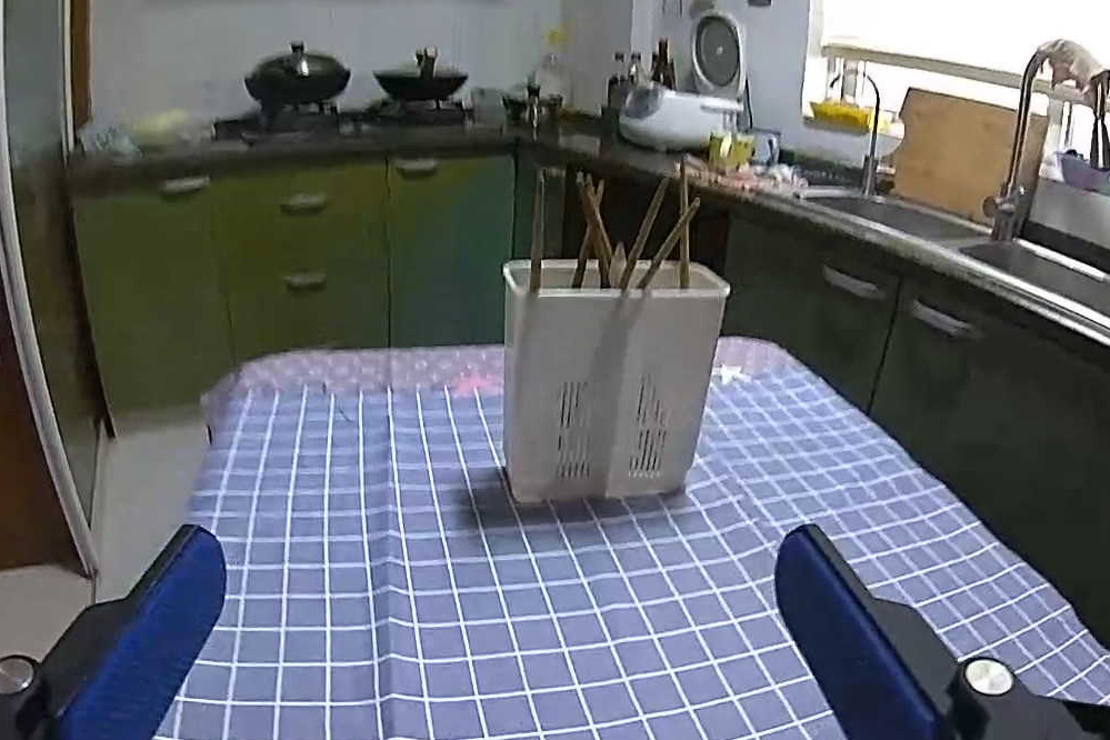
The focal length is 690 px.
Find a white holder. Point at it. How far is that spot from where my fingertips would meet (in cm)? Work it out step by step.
Where the fingertips would meet: at (496, 524), depth ≈ 13.1 cm
White holder: at (613, 386), depth ≈ 44.6 cm
Ahead = object depth - fingertip depth = 44.6 - 13.1 = 31.5 cm
Right of the fingertips ≈ 7.7 cm
Down from the fingertips ≈ -0.8 cm
Total distance = √(ahead² + right² + down²) = √(31.5² + 7.7² + (-0.8)²) = 32.4 cm
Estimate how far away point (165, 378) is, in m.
1.795
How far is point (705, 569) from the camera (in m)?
0.412
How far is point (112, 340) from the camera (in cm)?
168.1
